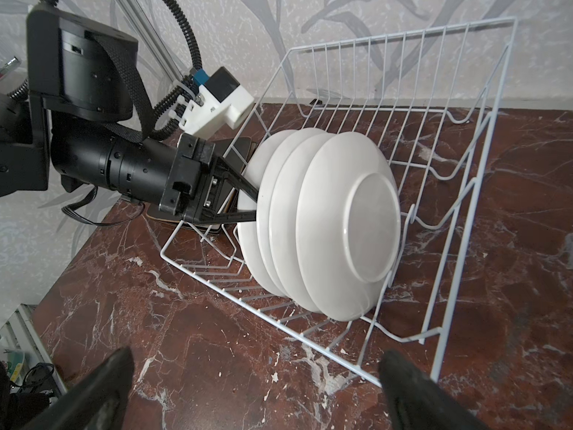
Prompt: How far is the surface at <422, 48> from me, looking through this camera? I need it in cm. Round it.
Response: Its depth is about 46 centimetres.

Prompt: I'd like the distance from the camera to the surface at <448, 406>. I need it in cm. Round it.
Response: Around 7 centimetres.

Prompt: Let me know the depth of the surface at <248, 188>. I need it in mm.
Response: The surface at <248, 188> sits about 253 millimetres away.

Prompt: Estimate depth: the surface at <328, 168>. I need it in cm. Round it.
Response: Depth: 25 centimetres.

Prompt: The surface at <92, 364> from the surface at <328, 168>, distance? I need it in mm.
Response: About 518 millimetres.

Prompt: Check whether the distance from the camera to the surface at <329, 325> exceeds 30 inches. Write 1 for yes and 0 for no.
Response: 0

